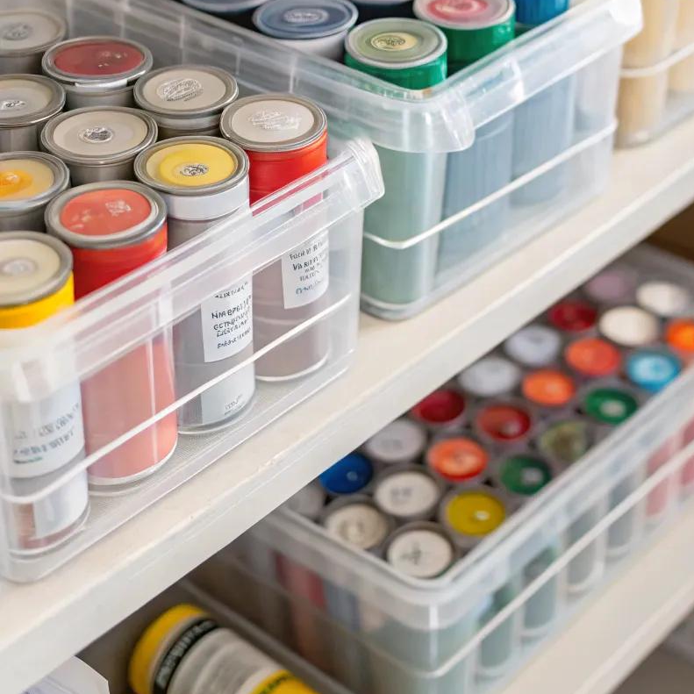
I'm curious how long the metal canister at (145,366) is. No need to be exact.
=> about 153 millimetres
The round lid container at (107,215) — depth? No need to be exact.
=> about 1128 millimetres
Along its longest axis, how long is the spray paint can at (226,312)? No need to be exact.
=> about 154 millimetres
